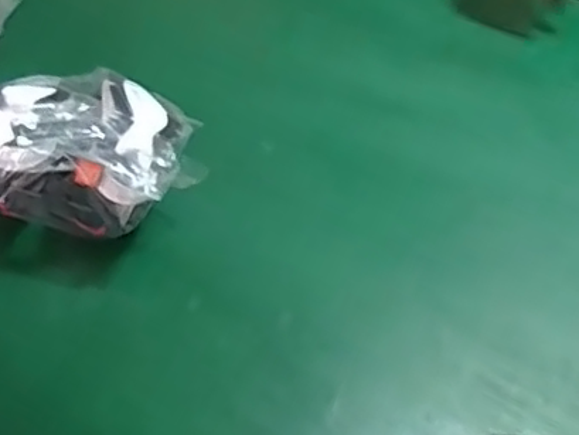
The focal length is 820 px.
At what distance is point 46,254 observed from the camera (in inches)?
25.56

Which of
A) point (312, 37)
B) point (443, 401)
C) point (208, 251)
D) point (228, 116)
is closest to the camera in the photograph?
point (443, 401)

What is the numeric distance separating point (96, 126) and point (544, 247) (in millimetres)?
366

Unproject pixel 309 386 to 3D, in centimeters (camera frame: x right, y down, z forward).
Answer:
(1.0, 11.7, 59.4)

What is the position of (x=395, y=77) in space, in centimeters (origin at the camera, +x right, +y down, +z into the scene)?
(9.9, -13.9, 83.6)

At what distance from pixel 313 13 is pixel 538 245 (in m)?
0.351

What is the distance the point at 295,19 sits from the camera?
88.4cm

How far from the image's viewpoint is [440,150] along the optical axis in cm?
77.0

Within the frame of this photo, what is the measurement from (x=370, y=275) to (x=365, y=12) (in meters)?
0.354

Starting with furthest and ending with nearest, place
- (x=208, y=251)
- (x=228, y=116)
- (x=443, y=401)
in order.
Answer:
1. (x=228, y=116)
2. (x=208, y=251)
3. (x=443, y=401)

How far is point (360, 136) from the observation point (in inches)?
30.52

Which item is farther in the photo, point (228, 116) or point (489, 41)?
point (489, 41)

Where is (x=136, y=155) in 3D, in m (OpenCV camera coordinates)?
(-0.121, -0.049, 0.636)

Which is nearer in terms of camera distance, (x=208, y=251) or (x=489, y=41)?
(x=208, y=251)

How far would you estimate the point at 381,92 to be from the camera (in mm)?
819

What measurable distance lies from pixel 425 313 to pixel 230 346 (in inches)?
5.85

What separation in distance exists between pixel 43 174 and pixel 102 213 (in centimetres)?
5.5

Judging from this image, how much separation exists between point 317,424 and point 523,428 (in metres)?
0.135

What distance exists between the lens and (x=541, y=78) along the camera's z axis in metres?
0.839

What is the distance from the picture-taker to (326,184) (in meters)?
0.726

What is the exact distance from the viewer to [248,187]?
27.95 inches

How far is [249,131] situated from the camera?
0.761m
